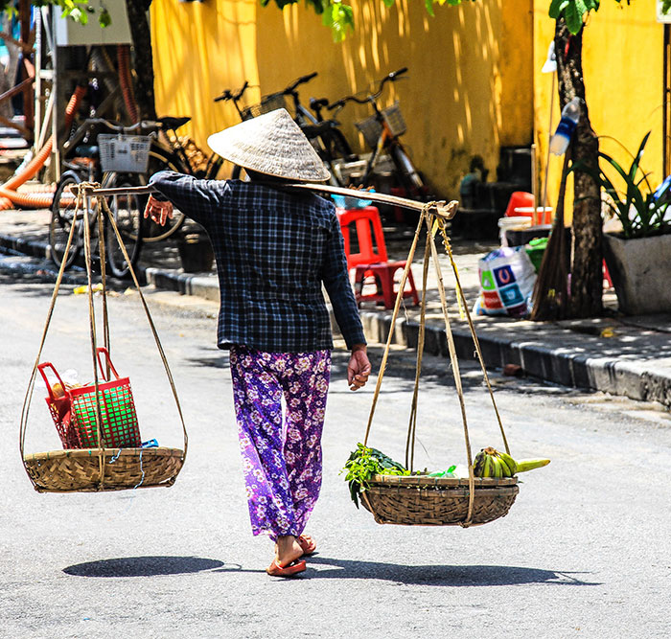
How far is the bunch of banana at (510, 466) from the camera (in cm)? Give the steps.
Endpoints: (473, 461), (549, 464)
Actual size ≈ 26.1 cm
Size in pixels = sqrt((549 - 473)^2 + (464 - 461)^2) = 76 px
Focal length ≈ 2500 px
Depth = focal length * actual size / size in pixels = 2500 * 26.1 / 76 = 858.6 cm
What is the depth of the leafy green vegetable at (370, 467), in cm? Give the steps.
Endpoints: (354, 505), (408, 470)
Actual size ≈ 22.2 cm
Size in pixels = sqrt((408 - 354)^2 + (505 - 470)^2) = 64 px
Depth = focal length * actual size / size in pixels = 2500 * 22.2 / 64 = 867.2 cm
